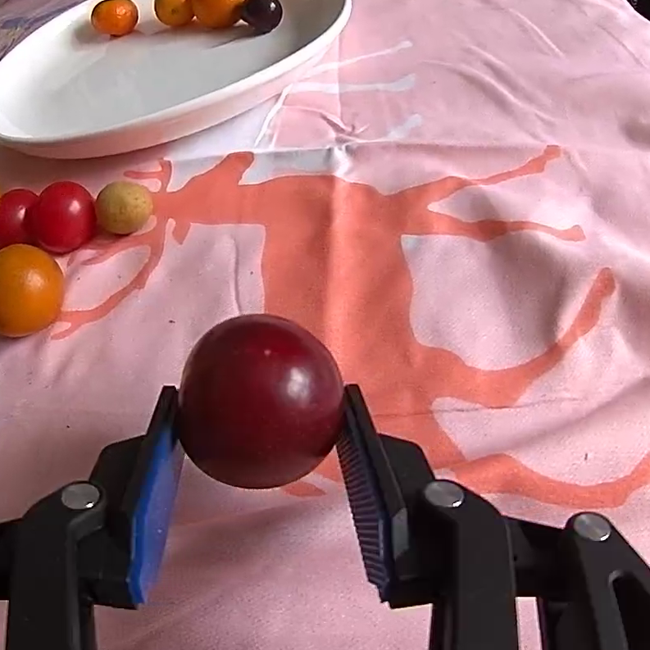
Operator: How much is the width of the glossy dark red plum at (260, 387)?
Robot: 36 millimeters
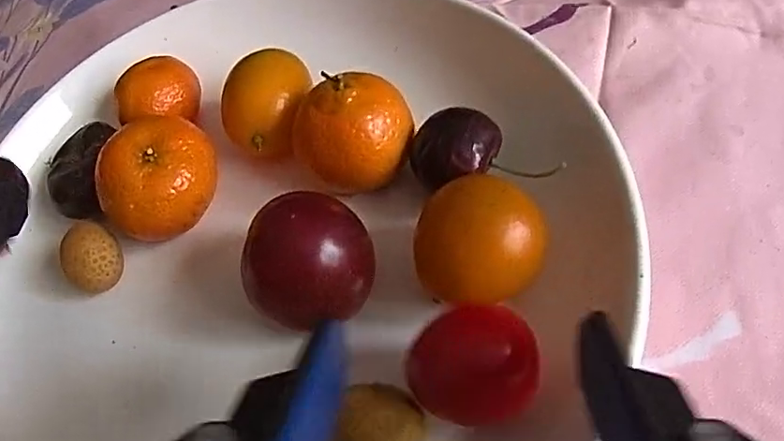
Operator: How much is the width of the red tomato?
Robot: 32 millimeters
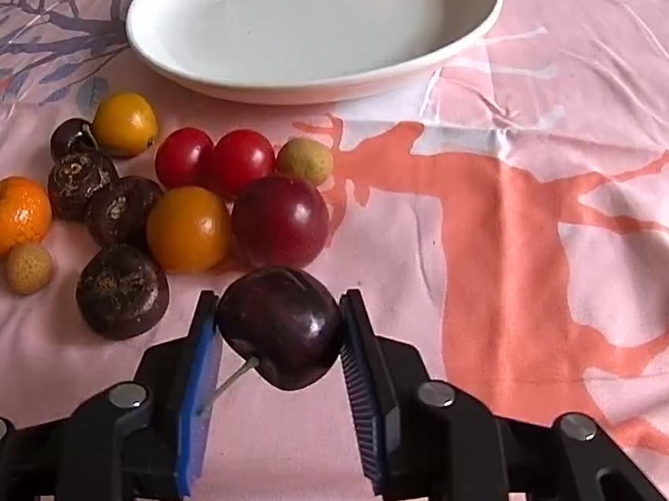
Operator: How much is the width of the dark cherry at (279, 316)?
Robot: 30 millimeters
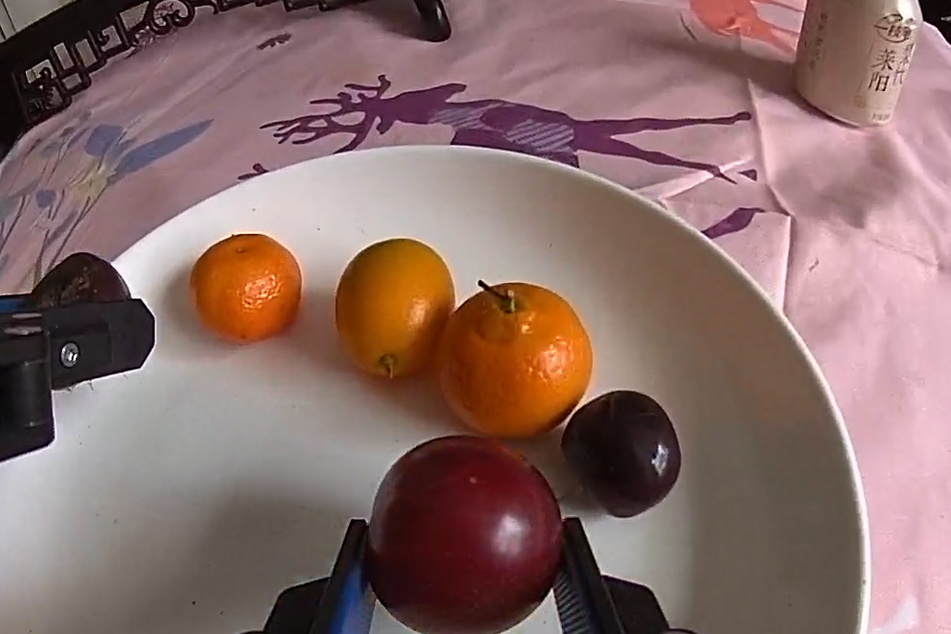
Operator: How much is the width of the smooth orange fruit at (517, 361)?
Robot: 38 millimeters
